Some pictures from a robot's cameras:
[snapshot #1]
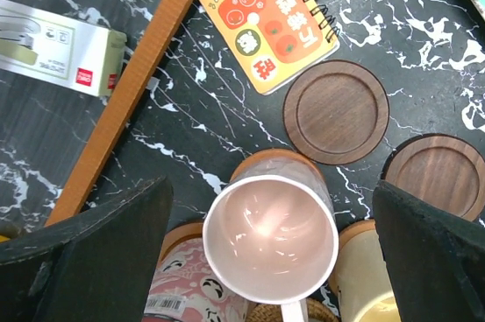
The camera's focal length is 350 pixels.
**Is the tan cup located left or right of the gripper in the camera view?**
right

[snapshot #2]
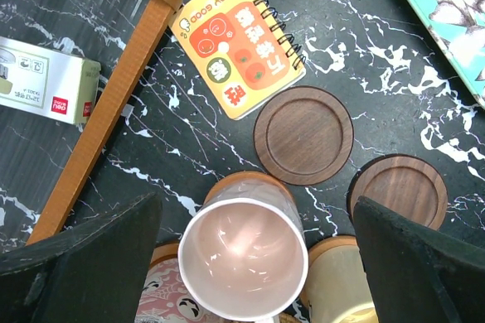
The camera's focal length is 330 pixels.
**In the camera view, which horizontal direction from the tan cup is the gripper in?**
left

